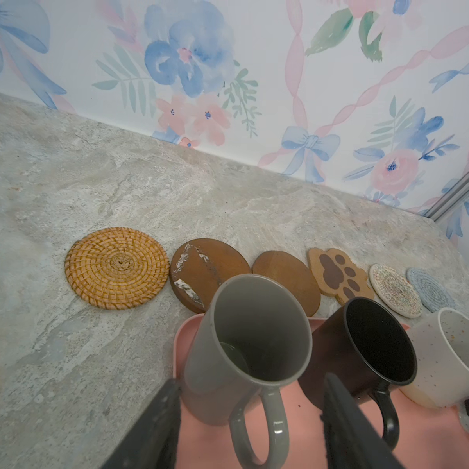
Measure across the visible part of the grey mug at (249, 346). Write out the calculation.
Physical size ≈ 12.2 cm
Endpoints: (230, 431), (265, 277)
Apparent size = √((265 − 230)² + (431 − 277)²) = 158 px
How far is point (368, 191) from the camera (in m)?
0.733
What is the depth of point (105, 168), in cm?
39.7
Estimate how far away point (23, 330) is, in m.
0.231
